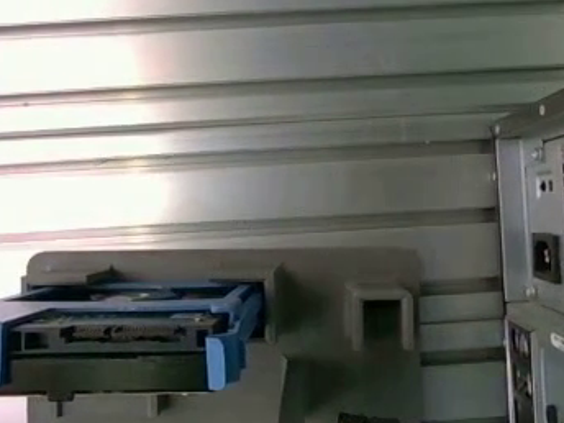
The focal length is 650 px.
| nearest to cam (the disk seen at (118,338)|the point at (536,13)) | The disk seen at (118,338) |
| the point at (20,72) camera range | 37.8 cm |
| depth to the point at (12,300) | 28.3 cm |
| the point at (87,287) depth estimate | 33.2 cm |
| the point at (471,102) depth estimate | 36.4 cm |
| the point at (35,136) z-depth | 37.8 cm |
